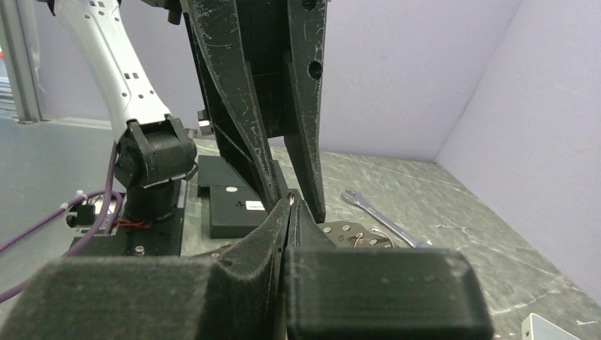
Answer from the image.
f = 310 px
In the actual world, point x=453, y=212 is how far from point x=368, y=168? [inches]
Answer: It comes to 9 in.
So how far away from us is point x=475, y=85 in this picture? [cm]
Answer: Somewhere near 84 cm.
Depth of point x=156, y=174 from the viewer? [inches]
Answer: Depth: 15 in.
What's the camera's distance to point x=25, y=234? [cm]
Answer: Maybe 37 cm.
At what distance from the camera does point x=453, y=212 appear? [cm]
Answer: Roughly 69 cm from the viewpoint.
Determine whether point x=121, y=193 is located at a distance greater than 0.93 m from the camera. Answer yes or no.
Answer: No
